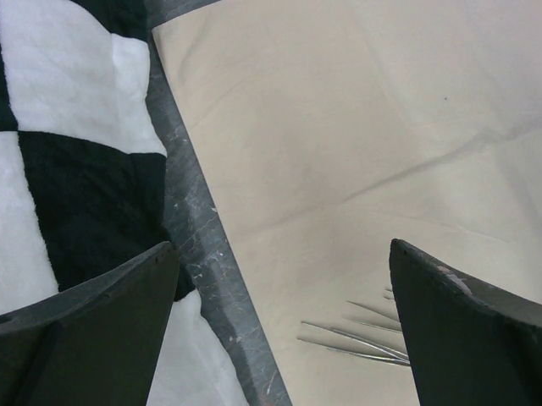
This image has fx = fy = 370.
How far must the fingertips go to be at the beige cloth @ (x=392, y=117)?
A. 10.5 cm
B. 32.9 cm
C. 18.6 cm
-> B.
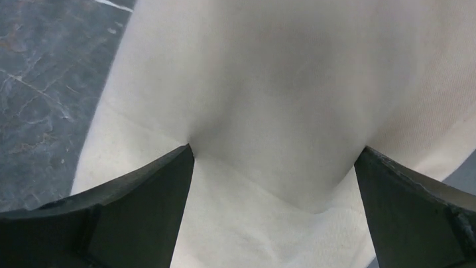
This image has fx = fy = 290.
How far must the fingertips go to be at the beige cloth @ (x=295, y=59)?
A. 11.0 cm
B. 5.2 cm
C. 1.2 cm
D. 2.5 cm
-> B.
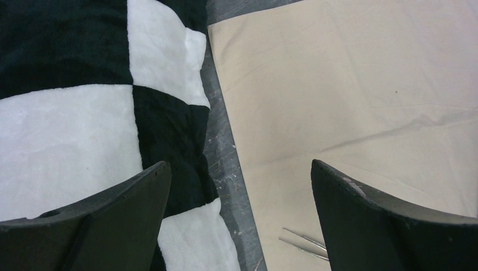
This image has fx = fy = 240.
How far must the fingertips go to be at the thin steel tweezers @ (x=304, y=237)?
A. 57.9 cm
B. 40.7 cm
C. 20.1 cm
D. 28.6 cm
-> D.
